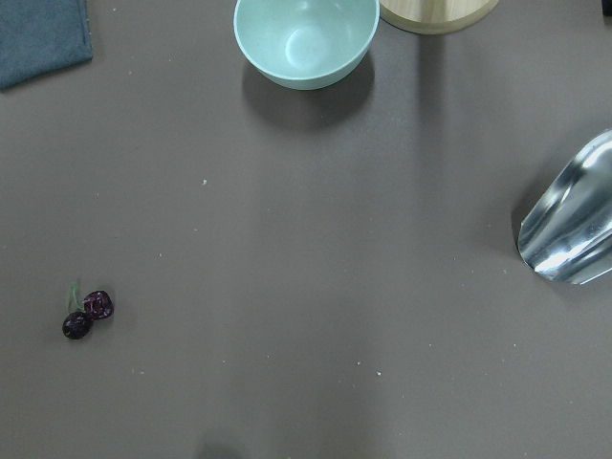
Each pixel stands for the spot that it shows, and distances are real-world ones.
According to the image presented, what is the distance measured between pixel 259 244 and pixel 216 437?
0.585ft

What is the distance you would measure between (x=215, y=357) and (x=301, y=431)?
102 millimetres

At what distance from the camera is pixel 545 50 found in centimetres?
42.9

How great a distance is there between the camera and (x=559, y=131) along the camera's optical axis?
41.2 cm

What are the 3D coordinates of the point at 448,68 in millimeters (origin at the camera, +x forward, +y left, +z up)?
(438, -139, 158)

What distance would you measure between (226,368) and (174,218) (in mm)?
155

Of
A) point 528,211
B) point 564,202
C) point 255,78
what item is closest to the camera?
point 564,202

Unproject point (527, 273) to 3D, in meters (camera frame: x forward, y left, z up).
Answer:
(0.391, -0.195, -0.040)

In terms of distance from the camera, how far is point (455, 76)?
43.5cm

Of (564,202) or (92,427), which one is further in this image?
(92,427)

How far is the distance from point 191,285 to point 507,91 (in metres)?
0.357

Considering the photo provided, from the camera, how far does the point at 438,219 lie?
0.410 meters

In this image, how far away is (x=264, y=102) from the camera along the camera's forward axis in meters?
0.456

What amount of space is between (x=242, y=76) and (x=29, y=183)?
255 millimetres

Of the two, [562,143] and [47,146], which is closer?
[562,143]

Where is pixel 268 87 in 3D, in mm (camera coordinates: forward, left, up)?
(459, 40, 146)

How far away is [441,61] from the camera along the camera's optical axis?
1.445 ft

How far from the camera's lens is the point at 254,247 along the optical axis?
16.80 inches

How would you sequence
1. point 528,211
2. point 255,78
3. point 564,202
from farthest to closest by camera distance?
point 255,78, point 528,211, point 564,202

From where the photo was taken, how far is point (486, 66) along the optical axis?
0.434 metres

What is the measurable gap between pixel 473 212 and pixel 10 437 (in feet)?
1.599

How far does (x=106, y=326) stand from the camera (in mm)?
430
